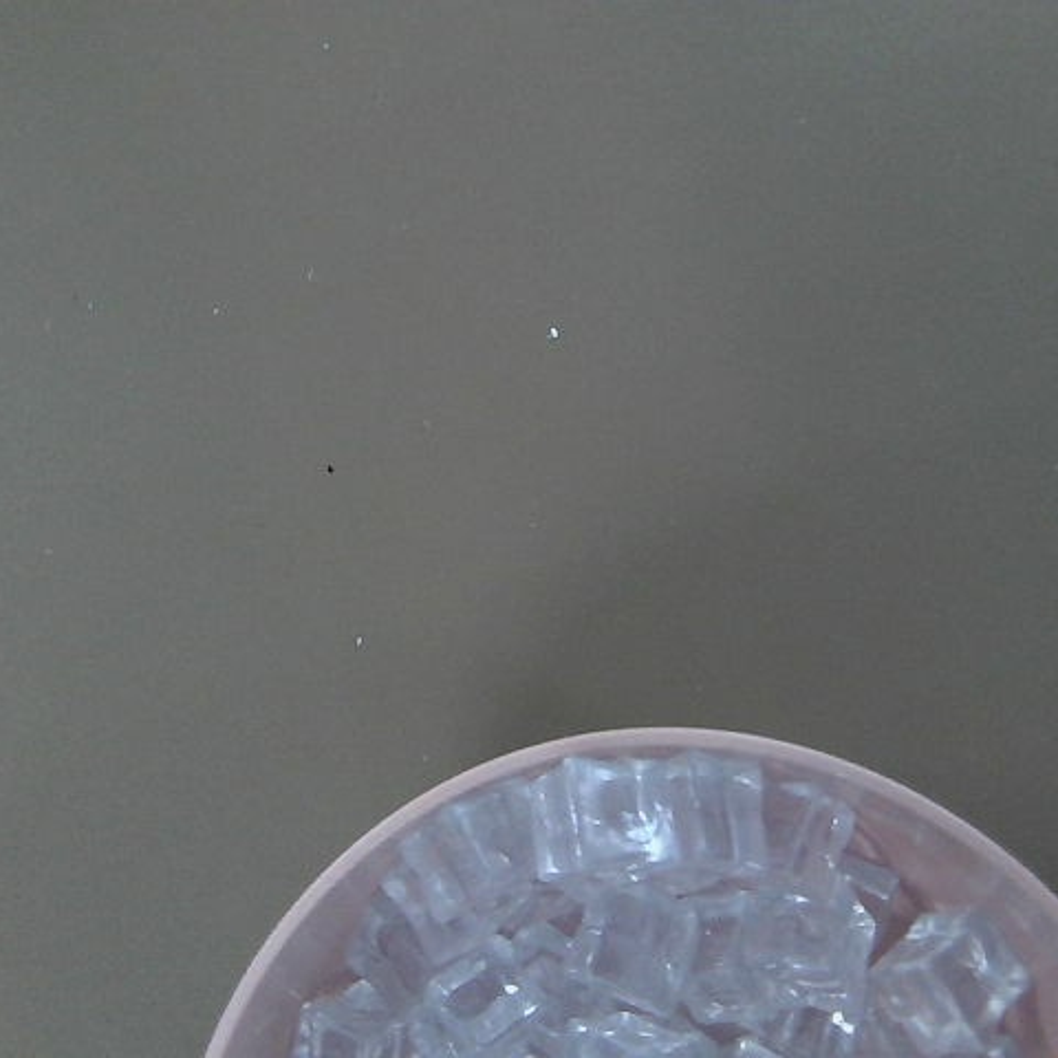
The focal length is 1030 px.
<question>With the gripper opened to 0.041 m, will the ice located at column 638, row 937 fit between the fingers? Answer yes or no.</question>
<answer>yes</answer>
